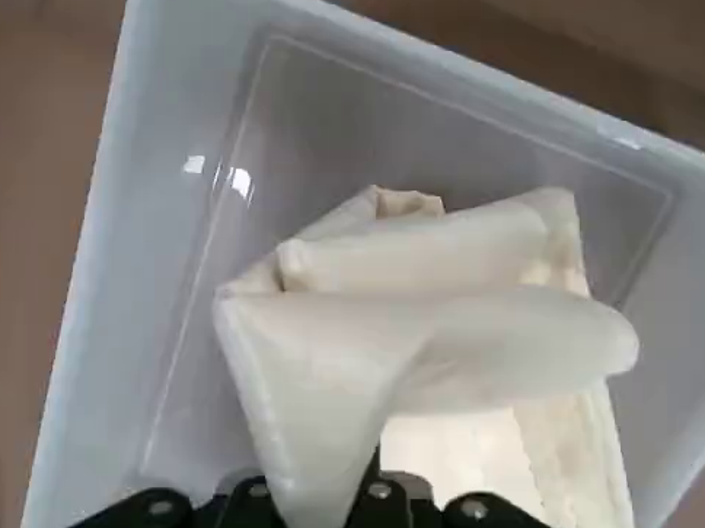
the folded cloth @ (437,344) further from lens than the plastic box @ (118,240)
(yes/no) No
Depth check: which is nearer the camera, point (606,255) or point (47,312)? Point (606,255)
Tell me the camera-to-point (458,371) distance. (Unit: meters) Approximately 0.146 m
